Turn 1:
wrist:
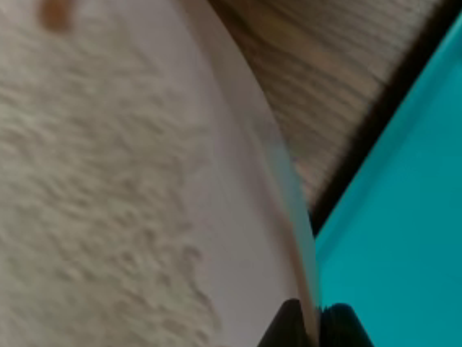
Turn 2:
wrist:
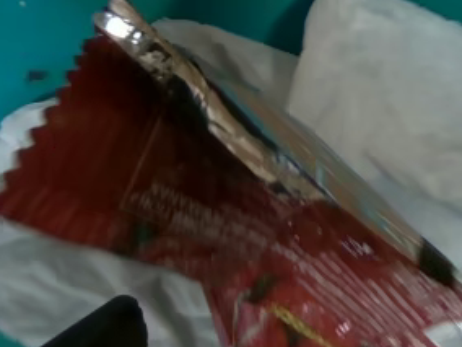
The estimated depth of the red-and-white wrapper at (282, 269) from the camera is 0.104 m.
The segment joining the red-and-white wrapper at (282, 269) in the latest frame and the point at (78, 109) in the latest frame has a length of 0.047 m.
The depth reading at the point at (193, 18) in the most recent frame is 0.118 m.
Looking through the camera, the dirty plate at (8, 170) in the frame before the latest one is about 0.119 m away.
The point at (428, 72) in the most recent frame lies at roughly 0.109 m from the camera.
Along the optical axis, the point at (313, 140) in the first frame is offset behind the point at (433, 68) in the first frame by 0.038 m.
